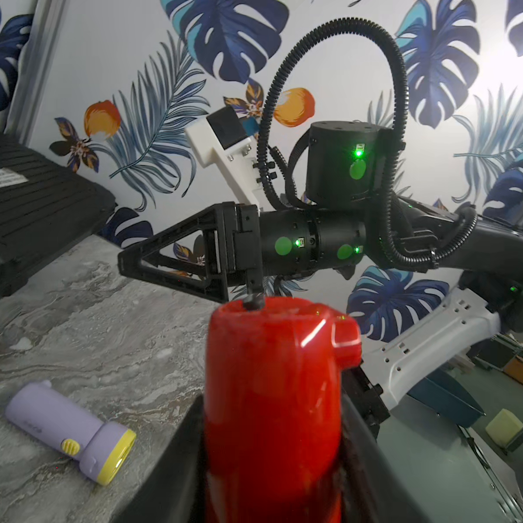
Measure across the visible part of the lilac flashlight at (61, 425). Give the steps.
Physical size ≈ 12.3 cm
Edges: (13, 397), (123, 462)
Size in pixels = √((123 - 13)² + (462 - 397)²) = 128 px
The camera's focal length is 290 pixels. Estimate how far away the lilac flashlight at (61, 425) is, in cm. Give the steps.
Distance from the camera = focal length × physical size / size in pixels = 290 × 12.3 / 128 = 27.9 cm
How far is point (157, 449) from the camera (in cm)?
35.0
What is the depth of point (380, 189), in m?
0.256
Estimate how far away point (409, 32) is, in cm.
53.9
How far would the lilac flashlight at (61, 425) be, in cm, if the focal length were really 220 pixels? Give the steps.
Distance from the camera = focal length × physical size / size in pixels = 220 × 12.3 / 128 = 21.1 cm
